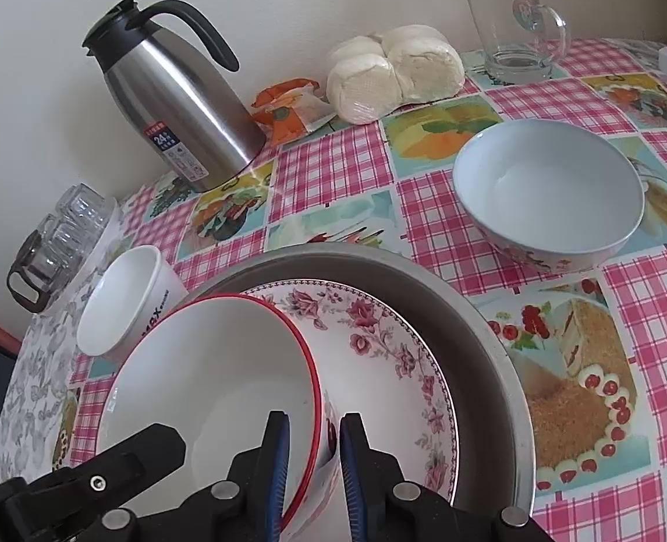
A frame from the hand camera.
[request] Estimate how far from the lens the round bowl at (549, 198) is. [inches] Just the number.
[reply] 7.6
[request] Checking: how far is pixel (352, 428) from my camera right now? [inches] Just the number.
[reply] 4.1
